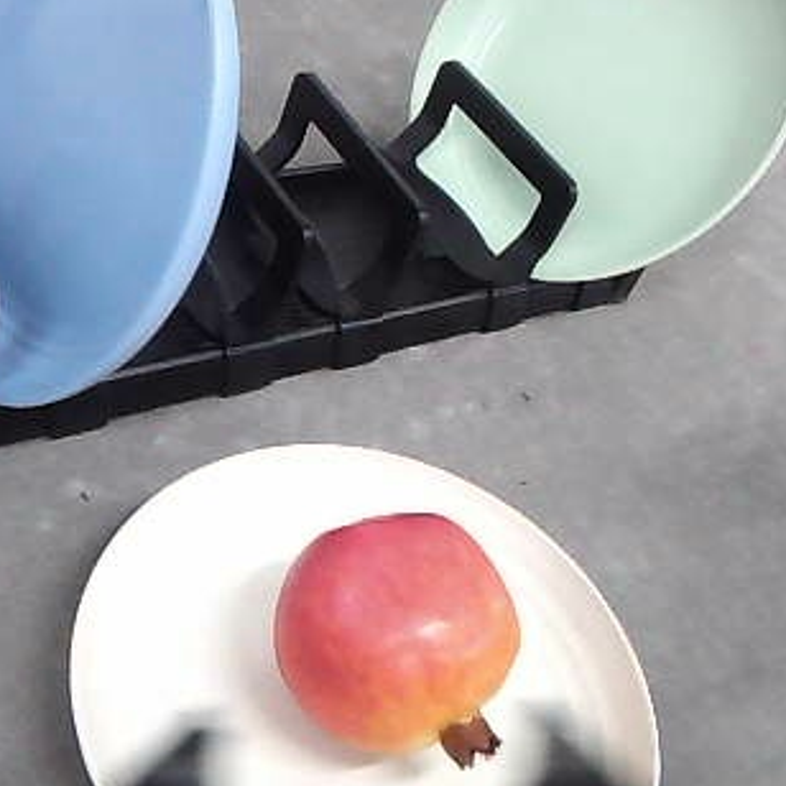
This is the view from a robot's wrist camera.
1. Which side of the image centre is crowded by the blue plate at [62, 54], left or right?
left
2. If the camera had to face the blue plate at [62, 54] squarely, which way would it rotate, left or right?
left
